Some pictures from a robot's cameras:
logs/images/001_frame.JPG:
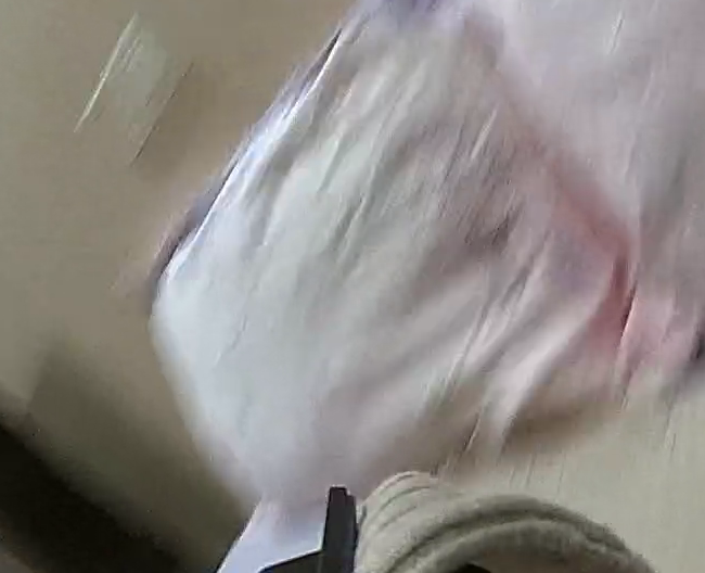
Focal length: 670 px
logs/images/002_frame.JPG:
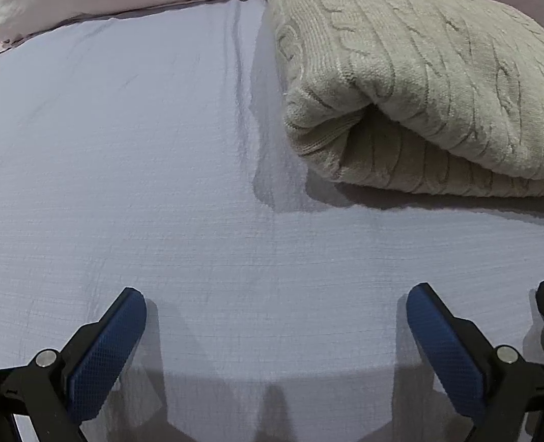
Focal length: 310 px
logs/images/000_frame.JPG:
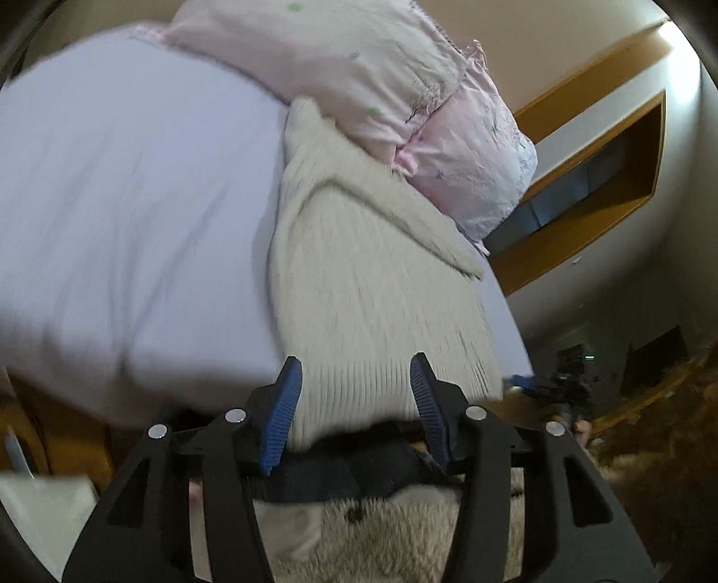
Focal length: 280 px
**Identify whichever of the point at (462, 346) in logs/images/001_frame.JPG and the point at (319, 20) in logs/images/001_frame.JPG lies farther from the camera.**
The point at (319, 20) in logs/images/001_frame.JPG

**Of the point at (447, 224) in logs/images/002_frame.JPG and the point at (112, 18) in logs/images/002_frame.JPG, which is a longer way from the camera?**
The point at (112, 18) in logs/images/002_frame.JPG

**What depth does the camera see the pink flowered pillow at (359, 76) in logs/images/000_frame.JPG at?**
33.0 centimeters

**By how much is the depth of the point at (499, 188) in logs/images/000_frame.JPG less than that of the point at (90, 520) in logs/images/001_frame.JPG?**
55.8 centimeters

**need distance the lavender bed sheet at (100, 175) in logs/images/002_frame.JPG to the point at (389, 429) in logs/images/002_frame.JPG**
15.9 centimeters

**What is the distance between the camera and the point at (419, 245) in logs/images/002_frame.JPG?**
11.3 centimeters

